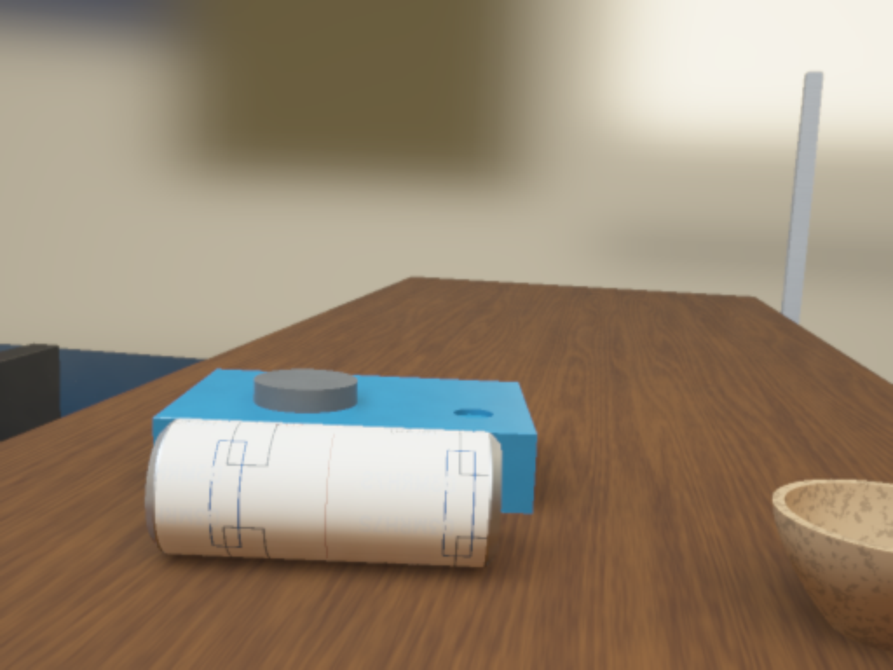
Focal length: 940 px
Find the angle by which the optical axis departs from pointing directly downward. 81 degrees
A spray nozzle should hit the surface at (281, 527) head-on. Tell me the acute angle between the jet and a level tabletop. 13 degrees
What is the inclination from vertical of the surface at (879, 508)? 18 degrees
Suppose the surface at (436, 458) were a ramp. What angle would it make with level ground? 38 degrees
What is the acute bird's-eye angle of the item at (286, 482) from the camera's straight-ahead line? 90 degrees
